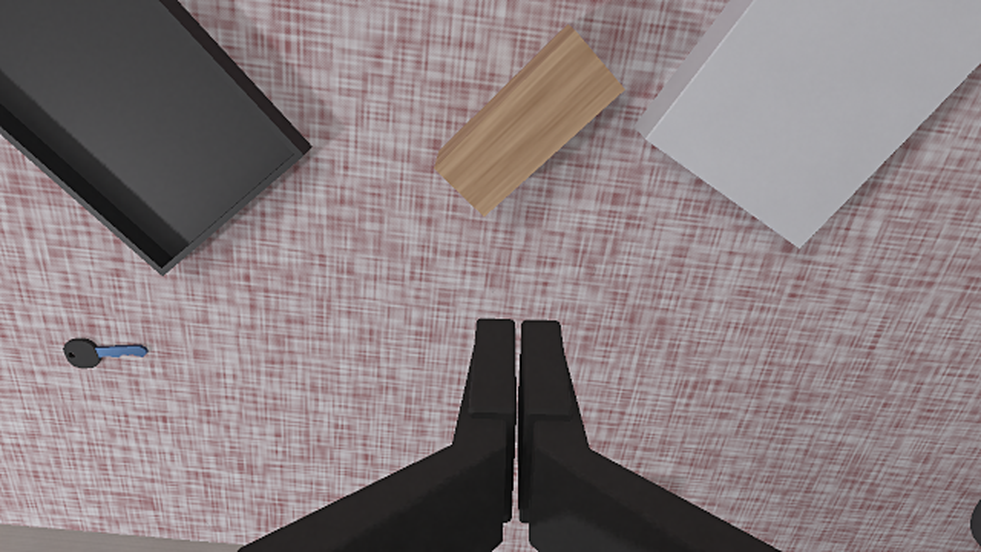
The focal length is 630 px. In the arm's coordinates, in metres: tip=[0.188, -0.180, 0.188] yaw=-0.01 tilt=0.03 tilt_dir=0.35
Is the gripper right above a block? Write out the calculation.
Block: at (528, 121)
Spot straight below the gripper: (500, 108)
Gap right in the image ≈ 0.012 m
Gap up in the image ≈ -0.006 m
Image right, in the arm's axes = (cos(yaw), sin(yaw)) = (cos(-0.01), sin(-0.01)) = (1.000, -0.010)
Image up, in the arm's axes = (-sin(yaw), cos(yaw)) = (0.010, 1.000)
Move = gap right * image right + gap up * image up = 0.012 * (1.000, -0.010) + (-0.006) * (0.010, 1.000) = (0.012, -0.006) m
Goal = tip + move = (0.188, -0.180) + (0.012, -0.006) = (0.200, -0.186) m
Length of the move = sqrt(0.012^2 + (-0.006)^2) = 0.013 m
Lined up (within 0.02 m)? 0.013 < 0.02, so yes
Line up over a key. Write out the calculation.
Key: at (95, 353)
Spot straight below the gripper: (500, 108)
Gap right in the image ≈ -0.237 m
Gap up in the image ≈ -0.152 m
Image right, in the arm's axes = (cos(yaw), sin(yaw)) = (cos(-0.01), sin(-0.01)) = (1.000, -0.010)
Image up, in the arm's axes = (-sin(yaw), cos(yaw)) = (0.010, 1.000)
Move = gap right * image right + gap up * image up = -0.237 * (1.000, -0.010) + (-0.152) * (0.010, 1.000) = (-0.239, -0.150) m
Goal = tip + move = (0.188, -0.180) + (-0.239, -0.150) = (-0.051, -0.330) m
Length of the move = sqrt((-0.239)^2 + (-0.150)^2) = 0.282 m
Already lined up (within 0.02 m)? 0.282 >= 0.02, so no
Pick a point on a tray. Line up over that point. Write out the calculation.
Tray: at (138, 118)
Spot straight below the gripper: (500, 108)
Gap right in the image ≈ -0.179 m
Gap up in the image ≈ -0.014 m
Image right, in the arm's axes = (cos(yaw), sin(yaw)) = (cos(-0.01), sin(-0.01)) = (1.000, -0.010)
Image up, in the arm's axes = (-sin(yaw), cos(yaw)) = (0.010, 1.000)
Move = gap right * image right + gap up * image up = -0.179 * (1.000, -0.010) + (-0.014) * (0.010, 1.000) = (-0.179, -0.012) m
Goal = tip + move = (0.188, -0.180) + (-0.179, -0.012) = (0.009, -0.192) m
Length of the move = sqrt((-0.179)^2 + (-0.012)^2) = 0.179 m
Already lined up (within 0.02 m)? 0.179 >= 0.02, so no
